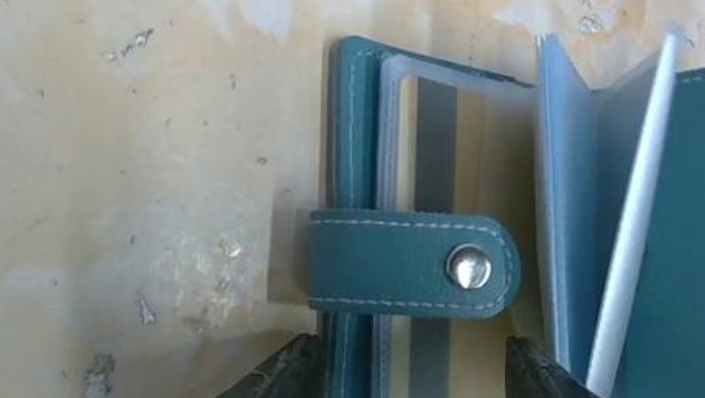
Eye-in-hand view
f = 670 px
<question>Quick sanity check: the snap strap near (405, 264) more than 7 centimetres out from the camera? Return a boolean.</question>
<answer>True</answer>
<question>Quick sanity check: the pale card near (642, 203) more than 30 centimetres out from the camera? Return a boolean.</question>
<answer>False</answer>
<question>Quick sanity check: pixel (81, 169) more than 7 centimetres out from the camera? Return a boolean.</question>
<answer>True</answer>
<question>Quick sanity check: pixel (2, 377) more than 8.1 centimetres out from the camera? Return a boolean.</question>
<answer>True</answer>
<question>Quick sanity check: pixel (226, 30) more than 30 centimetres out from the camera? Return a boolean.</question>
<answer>False</answer>
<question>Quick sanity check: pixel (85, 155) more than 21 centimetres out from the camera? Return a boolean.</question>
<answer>False</answer>
